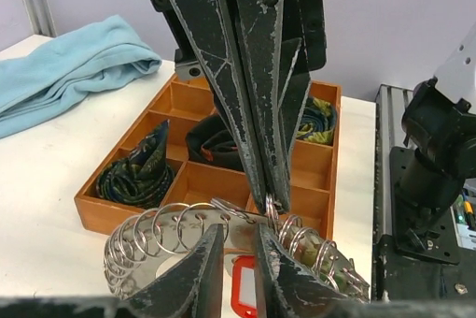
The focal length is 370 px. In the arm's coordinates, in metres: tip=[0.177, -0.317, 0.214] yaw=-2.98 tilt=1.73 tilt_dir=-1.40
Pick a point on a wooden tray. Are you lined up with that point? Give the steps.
Wooden tray: pixel (183, 102)
Where the gripper would land if lowered straight down: (237, 247)
Gap right in the picture ≈ -0.080 m
Gap up in the picture ≈ 0.402 m
Picture right, in the arm's axes = (cos(yaw), sin(yaw)) = (cos(-2.98), sin(-2.98)) = (-0.987, -0.161)
Picture up, in the arm's axes = (-sin(yaw), cos(yaw)) = (0.161, -0.987)
Move = gap right * picture right + gap up * picture up = -0.080 * (-0.987, -0.161) + 0.402 * (0.161, -0.987) = (0.144, -0.384) m
Goal = tip + move = (0.177, -0.317) + (0.144, -0.384) = (0.321, -0.701) m
Length of the move = sqrt(0.144^2 + (-0.384)^2) = 0.410 m
Lined up (within 0.02 m)? 0.410 >= 0.02, so no
